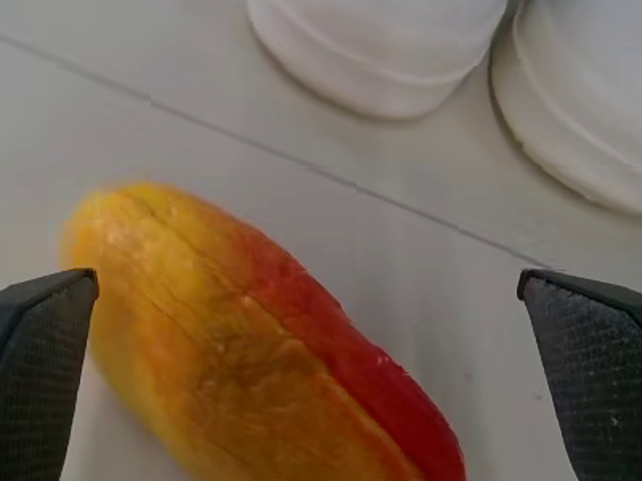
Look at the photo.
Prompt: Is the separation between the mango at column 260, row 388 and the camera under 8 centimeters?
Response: no

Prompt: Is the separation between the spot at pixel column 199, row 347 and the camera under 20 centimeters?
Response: yes

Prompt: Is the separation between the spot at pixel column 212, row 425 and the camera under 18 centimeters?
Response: yes

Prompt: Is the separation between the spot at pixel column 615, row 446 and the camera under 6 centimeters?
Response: no

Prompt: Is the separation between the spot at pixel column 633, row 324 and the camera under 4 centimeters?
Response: no

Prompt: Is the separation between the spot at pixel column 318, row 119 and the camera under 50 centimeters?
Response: yes

